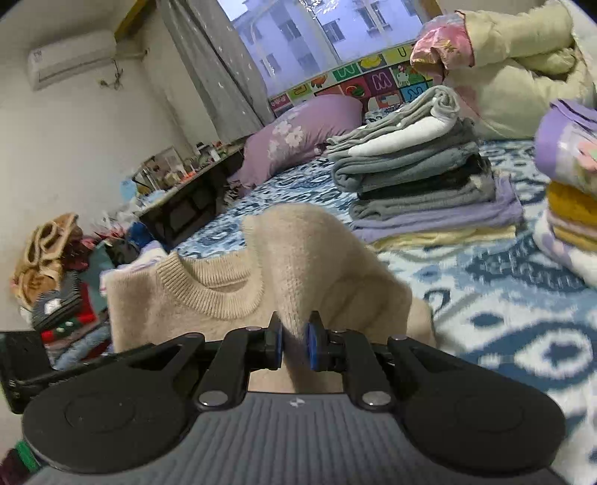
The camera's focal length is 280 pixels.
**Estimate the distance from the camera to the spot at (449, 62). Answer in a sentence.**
It's 45.0 centimeters away.

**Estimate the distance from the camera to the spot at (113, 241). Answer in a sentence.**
It's 133.8 centimeters away.

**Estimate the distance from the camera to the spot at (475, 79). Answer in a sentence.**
It's 49.2 centimeters away.

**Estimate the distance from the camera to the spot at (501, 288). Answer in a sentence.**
It's 26.9 centimeters away.

